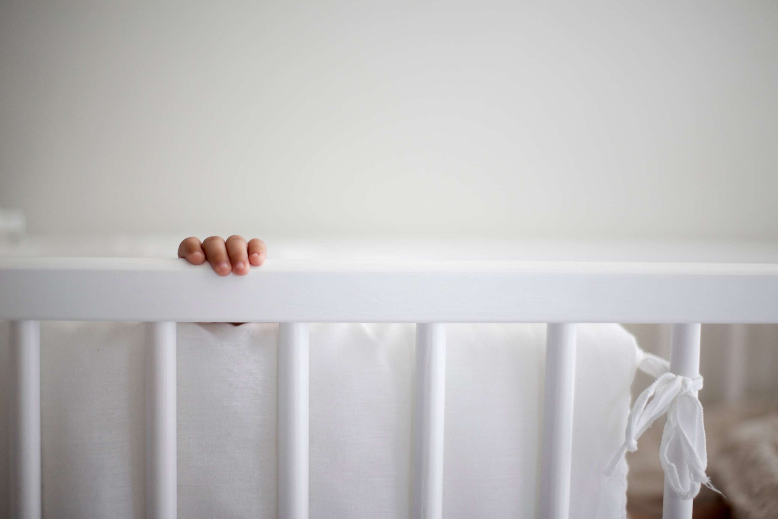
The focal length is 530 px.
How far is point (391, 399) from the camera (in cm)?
30.8
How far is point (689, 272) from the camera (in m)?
0.29
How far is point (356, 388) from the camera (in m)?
0.31
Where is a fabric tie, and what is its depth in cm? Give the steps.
Position in the image: (676, 429)
Opposite edges: (654, 356), (687, 499)
Size in the image = √((687 − 654)² + (499 − 356)²) = 147 px
Physical size ≈ 8.3 cm
Distance from the camera = focal length × physical size ÷ size in the image = 530 × 8.3 ÷ 147 = 29.9 cm
